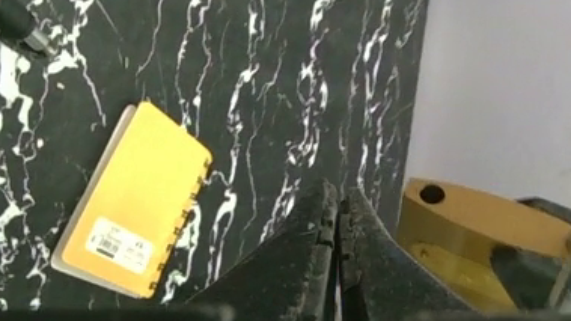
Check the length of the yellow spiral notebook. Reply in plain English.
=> Probably 0.108 metres.
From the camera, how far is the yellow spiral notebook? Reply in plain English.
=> Somewhere near 0.394 metres.
